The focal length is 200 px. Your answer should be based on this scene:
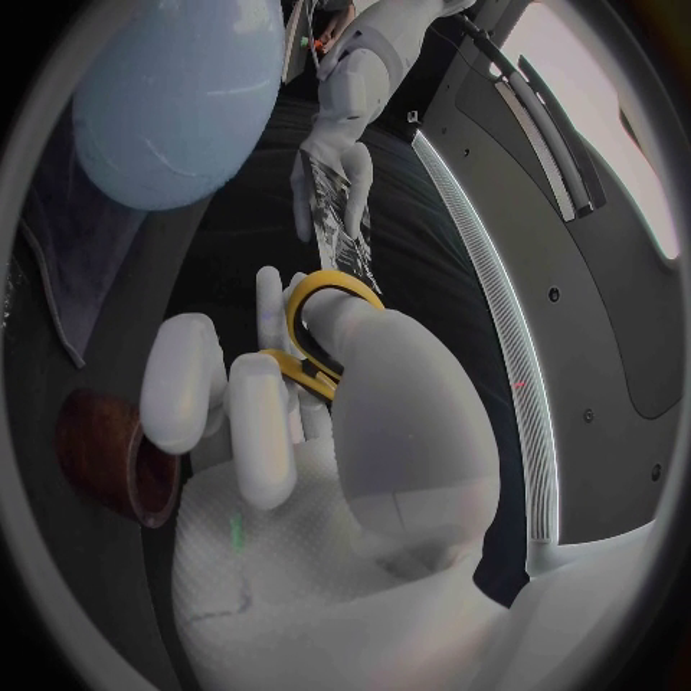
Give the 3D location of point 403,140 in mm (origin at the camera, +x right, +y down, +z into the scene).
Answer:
(884, -2292, 2050)

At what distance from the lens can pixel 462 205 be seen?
1411 millimetres

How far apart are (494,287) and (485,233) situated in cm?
37.1

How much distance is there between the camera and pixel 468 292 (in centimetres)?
120.6

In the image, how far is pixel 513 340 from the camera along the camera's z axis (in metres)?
1.04

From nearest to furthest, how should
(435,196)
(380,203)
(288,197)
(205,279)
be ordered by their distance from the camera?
(205,279), (288,197), (380,203), (435,196)

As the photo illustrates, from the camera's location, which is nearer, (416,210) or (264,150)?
(264,150)

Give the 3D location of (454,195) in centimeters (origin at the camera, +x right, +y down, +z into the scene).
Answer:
(111.0, -117.4, 148.9)

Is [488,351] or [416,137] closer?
[488,351]

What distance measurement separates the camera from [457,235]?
145.6cm

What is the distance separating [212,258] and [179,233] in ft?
1.55

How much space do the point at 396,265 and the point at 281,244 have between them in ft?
2.00

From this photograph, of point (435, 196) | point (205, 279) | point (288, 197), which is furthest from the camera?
point (435, 196)

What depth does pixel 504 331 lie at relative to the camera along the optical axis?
3.615ft

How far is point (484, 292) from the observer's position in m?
1.26

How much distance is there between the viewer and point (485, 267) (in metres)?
1.24

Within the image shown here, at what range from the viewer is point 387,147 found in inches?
66.80

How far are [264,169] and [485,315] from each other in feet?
5.52

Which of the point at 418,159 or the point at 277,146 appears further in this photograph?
the point at 418,159

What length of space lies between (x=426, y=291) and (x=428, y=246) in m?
0.37

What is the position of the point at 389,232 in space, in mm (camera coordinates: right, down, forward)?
(300, -553, 1095)

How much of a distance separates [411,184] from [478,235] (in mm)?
707

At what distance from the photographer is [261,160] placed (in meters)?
0.94
